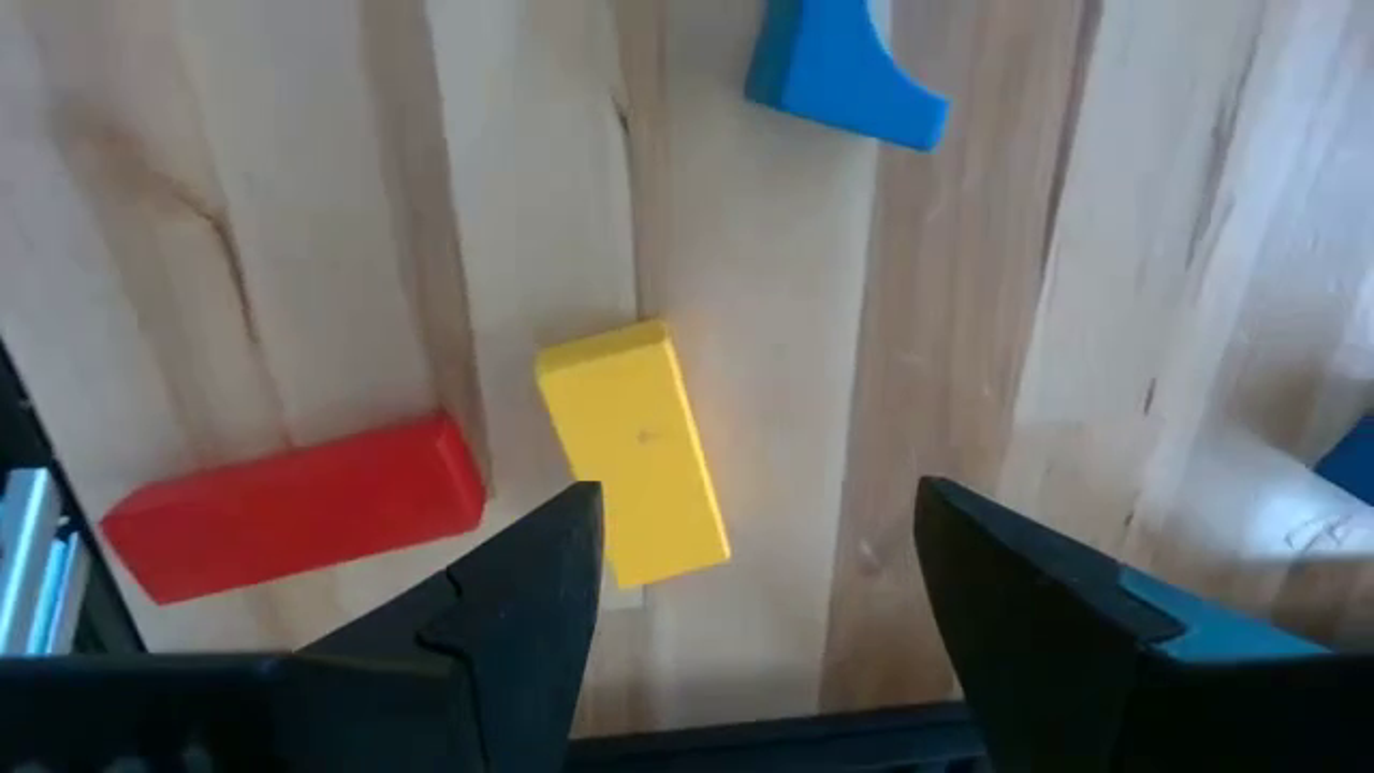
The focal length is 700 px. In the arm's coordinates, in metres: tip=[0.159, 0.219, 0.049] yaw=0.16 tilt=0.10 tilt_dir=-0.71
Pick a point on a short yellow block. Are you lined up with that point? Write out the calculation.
Short yellow block: at (634, 456)
Going straight down, the gripper lands at: (731, 361)
Error right in the picture ≈ -0.023 m
Error up in the picture ≈ -0.017 m
Picture right, in the arm's axes = (cos(yaw), sin(yaw)) = (cos(0.16), sin(0.16)) = (0.987, 0.159)
Picture up, in the arm's axes = (-sin(yaw), cos(yaw)) = (-0.159, 0.987)
Move = error right * picture right + error up * picture up = -0.023 * (0.987, 0.159) + (-0.017) * (-0.159, 0.987) = (-0.020, -0.020) m
Goal = tip + move = (0.159, 0.219) + (-0.020, -0.020) = (0.139, 0.199) m
Distance to move = sqrt((-0.020)^2 + (-0.020)^2) = 0.028 m
Lined up (within 0.02 m)? 0.028 >= 0.02, so no
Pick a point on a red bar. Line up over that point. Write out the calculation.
Red bar: at (290, 509)
Going straight down, the gripper lands at: (731, 361)
Error right in the picture ≈ -0.102 m
Error up in the picture ≈ -0.027 m
Picture right, in the arm's axes = (cos(yaw), sin(yaw)) = (cos(0.16), sin(0.16)) = (0.987, 0.159)
Picture up, in the arm's axes = (-sin(yaw), cos(yaw)) = (-0.159, 0.987)
Move = error right * picture right + error up * picture up = -0.102 * (0.987, 0.159) + (-0.027) * (-0.159, 0.987) = (-0.096, -0.043) m
Goal = tip + move = (0.159, 0.219) + (-0.096, -0.043) = (0.063, 0.176) m
Distance to move = sqrt((-0.096)^2 + (-0.043)^2) = 0.105 m
Lined up already (within 0.02 m)? 0.105 >= 0.02, so no
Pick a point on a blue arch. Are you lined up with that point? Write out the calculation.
Blue arch: at (842, 84)
Going straight down, the gripper lands at: (731, 361)
Error right in the picture ≈ 0.017 m
Error up in the picture ≈ 0.060 m
Picture right, in the arm's axes = (cos(yaw), sin(yaw)) = (cos(0.16), sin(0.16)) = (0.987, 0.159)
Picture up, in the arm's axes = (-sin(yaw), cos(yaw)) = (-0.159, 0.987)
Move = error right * picture right + error up * picture up = 0.017 * (0.987, 0.159) + 0.060 * (-0.159, 0.987) = (0.007, 0.062) m
Goal = tip + move = (0.159, 0.219) + (0.007, 0.062) = (0.166, 0.281) m
Distance to move = sqrt(0.007^2 + 0.062^2) = 0.062 m
Lined up (within 0.02 m)? 0.062 >= 0.02, so no
